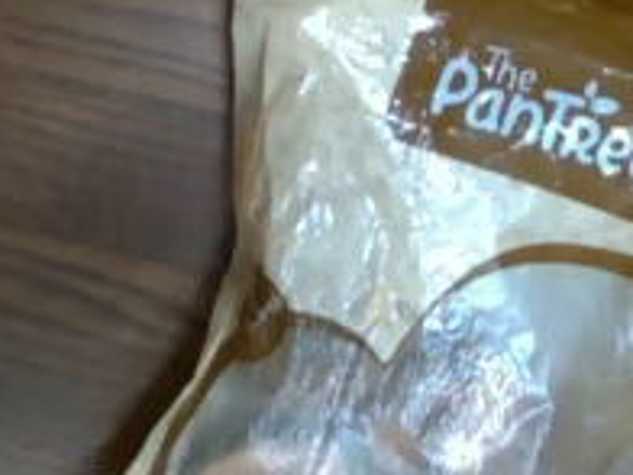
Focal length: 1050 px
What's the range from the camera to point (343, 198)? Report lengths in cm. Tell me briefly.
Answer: 23.8 centimetres from the camera.
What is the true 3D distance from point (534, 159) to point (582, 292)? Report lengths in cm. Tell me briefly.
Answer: Close to 3.2 centimetres.
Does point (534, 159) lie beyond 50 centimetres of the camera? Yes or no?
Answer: No
